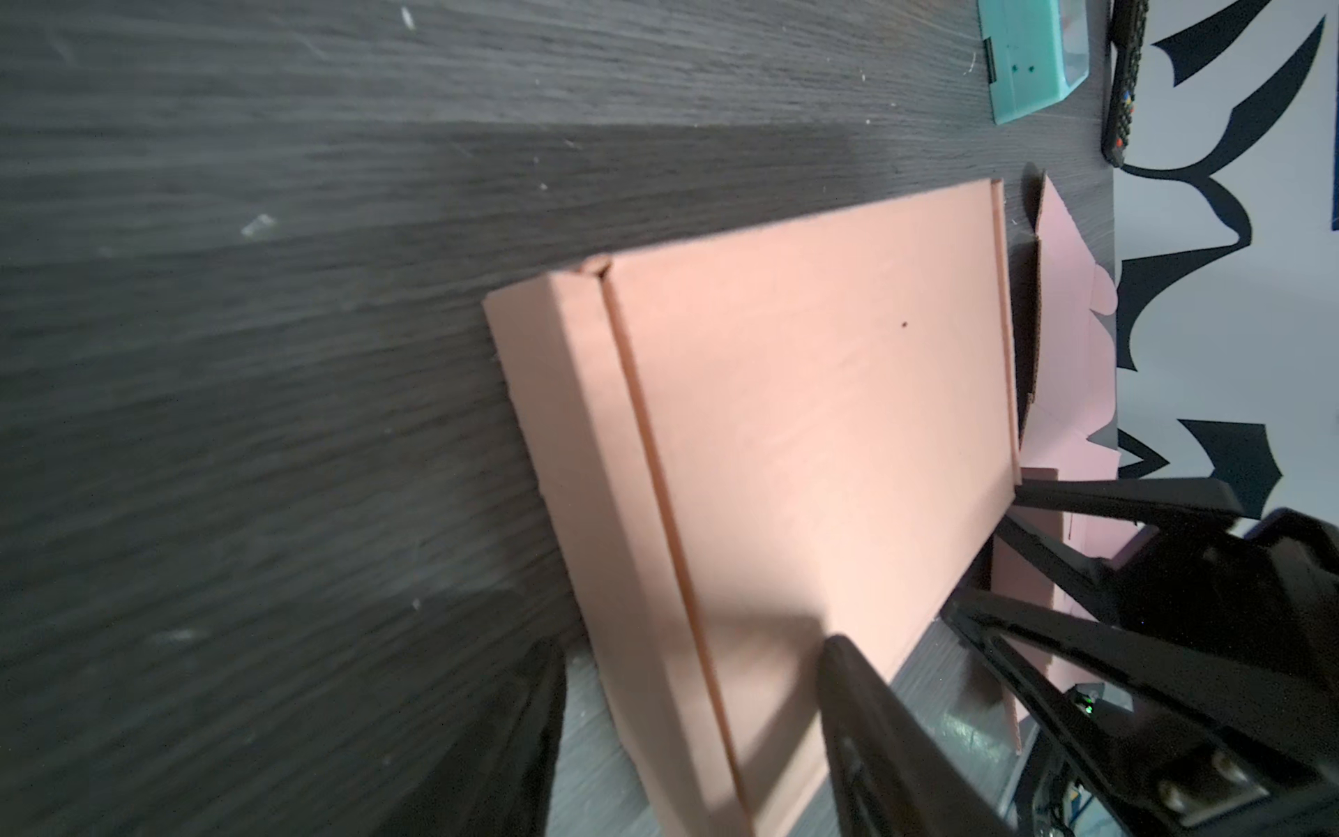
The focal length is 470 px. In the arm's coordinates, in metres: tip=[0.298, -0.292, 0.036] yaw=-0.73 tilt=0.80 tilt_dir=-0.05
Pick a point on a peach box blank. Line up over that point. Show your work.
Peach box blank: at (760, 385)
Going straight down, the gripper lands at: (683, 670)
Error right in the picture ≈ 0.004 m
Error up in the picture ≈ 0.053 m
Picture right, in the arm's axes = (cos(yaw), sin(yaw)) = (cos(-0.73), sin(-0.73)) = (0.745, -0.667)
Picture up, in the arm's axes = (-sin(yaw), cos(yaw)) = (0.667, 0.745)
Move = error right * picture right + error up * picture up = 0.004 * (0.745, -0.667) + 0.053 * (0.667, 0.745) = (0.038, 0.037) m
New position = tip + move = (0.298, -0.292) + (0.038, 0.037) = (0.336, -0.255) m
Length of the move = sqrt(0.038^2 + 0.037^2) = 0.053 m
Already lined up (within 0.02 m)? 0.053 >= 0.02, so no
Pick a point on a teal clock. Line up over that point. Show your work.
Teal clock: at (1034, 33)
Going straight down, the gripper lands at: (683, 670)
Error right in the picture ≈ 0.212 m
Error up in the picture ≈ 0.215 m
Picture right, in the arm's axes = (cos(yaw), sin(yaw)) = (cos(-0.73), sin(-0.73)) = (0.745, -0.667)
Picture up, in the arm's axes = (-sin(yaw), cos(yaw)) = (0.667, 0.745)
Move = error right * picture right + error up * picture up = 0.212 * (0.745, -0.667) + 0.215 * (0.667, 0.745) = (0.301, 0.019) m
New position = tip + move = (0.298, -0.292) + (0.301, 0.019) = (0.599, -0.273) m
Length of the move = sqrt(0.301^2 + 0.019^2) = 0.302 m
Already lined up (within 0.02 m)? 0.302 >= 0.02, so no
